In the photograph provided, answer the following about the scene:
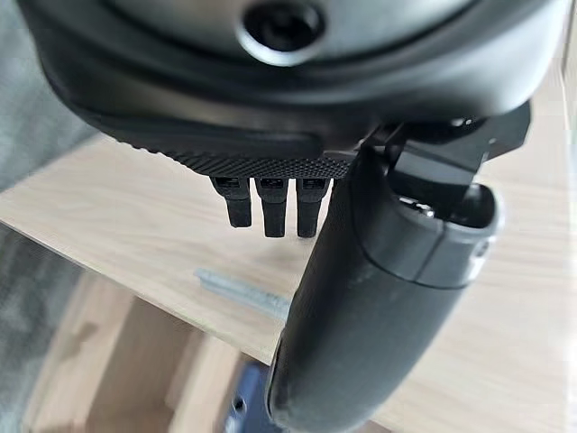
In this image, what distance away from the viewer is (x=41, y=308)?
57.8cm

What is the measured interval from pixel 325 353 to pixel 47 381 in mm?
770

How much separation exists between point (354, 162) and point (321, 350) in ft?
0.152

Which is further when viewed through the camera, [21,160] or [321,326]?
[21,160]

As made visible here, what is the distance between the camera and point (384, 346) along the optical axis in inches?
2.47

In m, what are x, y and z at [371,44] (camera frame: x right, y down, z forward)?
(0.011, -0.028, 0.041)

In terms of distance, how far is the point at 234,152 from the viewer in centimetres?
6.1

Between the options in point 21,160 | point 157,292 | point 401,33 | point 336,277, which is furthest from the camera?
point 21,160

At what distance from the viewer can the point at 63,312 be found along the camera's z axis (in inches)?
24.04

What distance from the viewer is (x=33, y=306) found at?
0.567 meters

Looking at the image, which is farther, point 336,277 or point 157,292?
point 157,292

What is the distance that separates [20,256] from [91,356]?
25.1 centimetres

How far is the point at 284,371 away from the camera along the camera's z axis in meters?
0.078

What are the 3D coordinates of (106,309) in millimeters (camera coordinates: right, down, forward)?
(-430, 183, 600)

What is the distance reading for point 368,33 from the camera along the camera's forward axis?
40 millimetres

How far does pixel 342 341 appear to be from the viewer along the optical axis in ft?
0.212

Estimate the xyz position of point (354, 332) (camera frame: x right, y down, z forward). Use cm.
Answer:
(1.2, 2.4, 6.2)

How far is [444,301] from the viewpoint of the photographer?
57 mm

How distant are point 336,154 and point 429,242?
34 mm

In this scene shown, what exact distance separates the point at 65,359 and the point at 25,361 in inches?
4.38

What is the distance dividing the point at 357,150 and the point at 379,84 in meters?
0.018

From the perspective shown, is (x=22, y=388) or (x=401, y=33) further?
(x=22, y=388)

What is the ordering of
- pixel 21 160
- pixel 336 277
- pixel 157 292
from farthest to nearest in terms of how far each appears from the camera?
pixel 21 160, pixel 157 292, pixel 336 277
